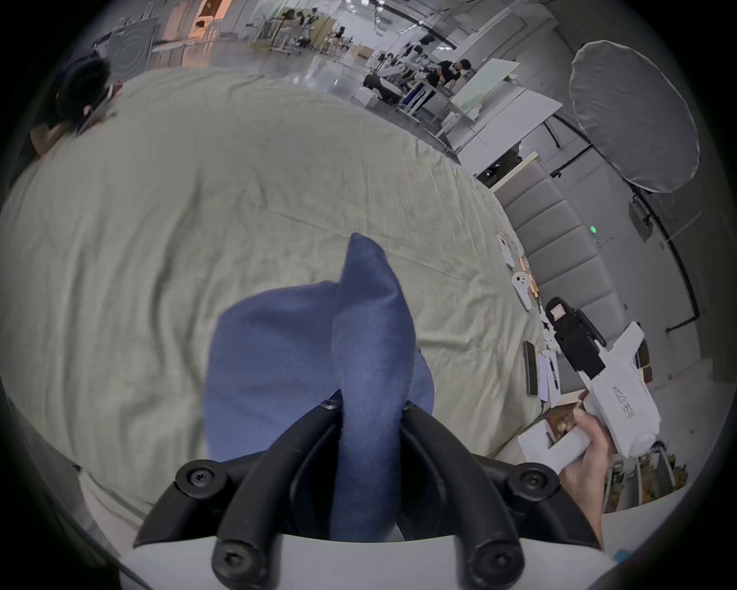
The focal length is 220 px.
Input: For this image, determine the depth of pixel (311, 138). Answer in cm. Reply in plain English.
Output: Roughly 40.0 cm from the viewpoint.
Input: Quick one: depth of pixel (532, 203), in cm? Reply in plain English.
Output: 82.2 cm from the camera.
Input: Distance from pixel (513, 421) to pixel (264, 153), in cm? Reply in plain English.
Output: My estimate is 75.9 cm.
Input: Distance of pixel (532, 203) relative to pixel (311, 138), in cm? Reply in plain English.
Output: It's about 103.7 cm.
Input: Does the camera see pixel (489, 206) from a shorter distance than pixel (226, 446)?
Output: no
